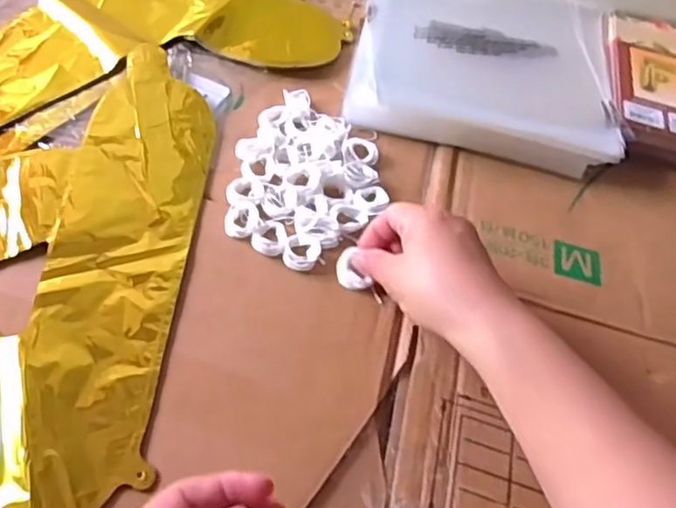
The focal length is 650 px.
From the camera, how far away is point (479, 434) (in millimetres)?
457

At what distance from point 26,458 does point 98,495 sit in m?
0.049

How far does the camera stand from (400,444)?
444 mm

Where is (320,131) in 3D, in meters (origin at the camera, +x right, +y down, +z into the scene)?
(-0.018, -0.108, 0.567)

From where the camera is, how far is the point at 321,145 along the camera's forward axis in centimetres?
55.4

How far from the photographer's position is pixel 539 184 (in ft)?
1.918

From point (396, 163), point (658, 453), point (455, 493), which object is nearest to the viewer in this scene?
point (658, 453)

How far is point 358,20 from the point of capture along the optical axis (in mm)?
673

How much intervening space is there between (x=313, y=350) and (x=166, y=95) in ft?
0.852

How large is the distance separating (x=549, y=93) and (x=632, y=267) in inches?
6.63

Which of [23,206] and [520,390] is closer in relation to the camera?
[520,390]

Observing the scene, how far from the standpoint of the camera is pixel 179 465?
1.313ft

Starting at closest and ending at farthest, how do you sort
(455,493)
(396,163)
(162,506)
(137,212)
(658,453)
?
(162,506)
(658,453)
(455,493)
(137,212)
(396,163)

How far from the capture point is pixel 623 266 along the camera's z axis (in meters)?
0.552

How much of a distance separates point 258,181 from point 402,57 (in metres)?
0.197

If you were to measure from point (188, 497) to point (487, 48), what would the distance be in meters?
0.499

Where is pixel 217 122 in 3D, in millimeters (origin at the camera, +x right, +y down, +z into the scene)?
(-109, -118, 562)

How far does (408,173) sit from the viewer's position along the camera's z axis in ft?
1.871

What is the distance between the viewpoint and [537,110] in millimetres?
606

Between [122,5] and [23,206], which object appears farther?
[122,5]

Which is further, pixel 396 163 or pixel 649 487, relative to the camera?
pixel 396 163

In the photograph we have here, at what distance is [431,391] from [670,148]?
12.49 inches

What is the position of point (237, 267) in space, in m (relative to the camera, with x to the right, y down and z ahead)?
(-0.077, 0.009, 0.480)
